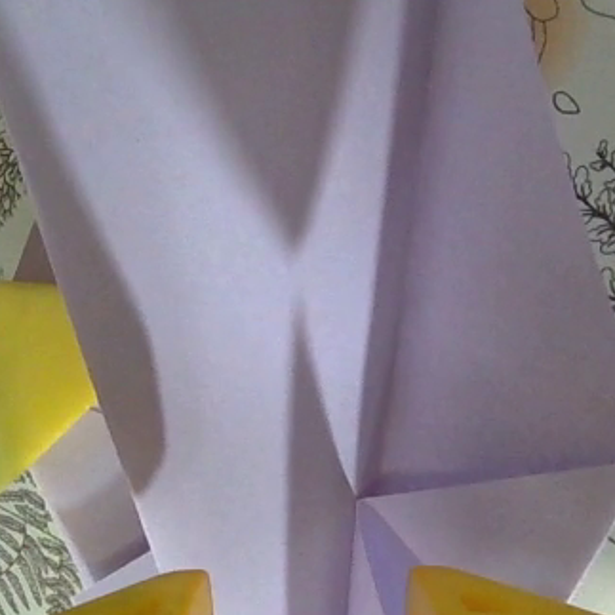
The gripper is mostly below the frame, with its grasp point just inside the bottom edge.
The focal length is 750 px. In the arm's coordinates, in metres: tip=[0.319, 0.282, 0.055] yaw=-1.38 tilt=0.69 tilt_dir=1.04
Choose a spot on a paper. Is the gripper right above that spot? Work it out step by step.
Paper: pixel (368, 332)
Going straight down, the gripper lands at: (413, 538)
Gap right in the image: about -0.006 m
Gap up in the image: about 0.034 m
Image right, in the arm's axes = (cos(yaw), sin(yaw)) = (cos(-1.38), sin(-1.38)) = (0.190, -0.982)
Image up, in the arm's axes = (-sin(yaw), cos(yaw)) = (0.982, 0.190)
Move = gap right * image right + gap up * image up = -0.006 * (0.190, -0.982) + 0.034 * (0.982, 0.190) = (0.032, 0.012) m
New position = tip + move = (0.319, 0.282) + (0.032, 0.012) = (0.351, 0.294) m
Length of the move = sqrt(0.032^2 + 0.012^2) = 0.034 m
Lined up (within 0.02 m)? 0.034 >= 0.02, so no
